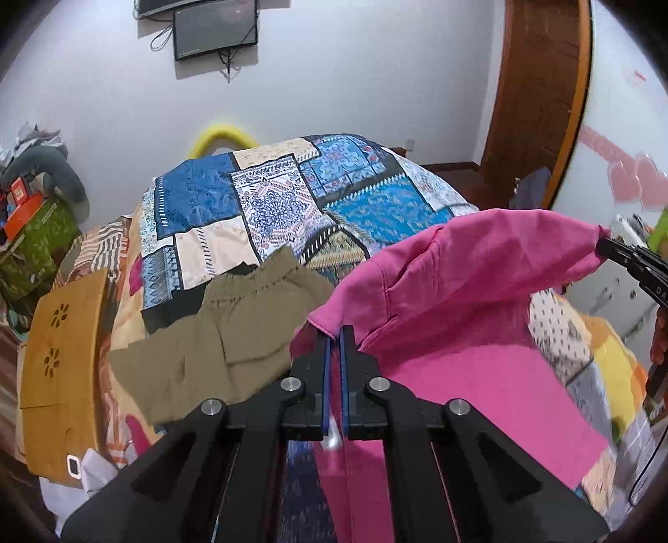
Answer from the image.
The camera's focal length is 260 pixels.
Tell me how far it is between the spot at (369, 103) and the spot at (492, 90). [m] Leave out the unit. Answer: 1.25
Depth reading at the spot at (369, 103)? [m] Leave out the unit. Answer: 1.34
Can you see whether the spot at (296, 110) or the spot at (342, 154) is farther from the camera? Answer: spot at (296, 110)
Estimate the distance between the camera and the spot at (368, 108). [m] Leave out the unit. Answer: 1.36
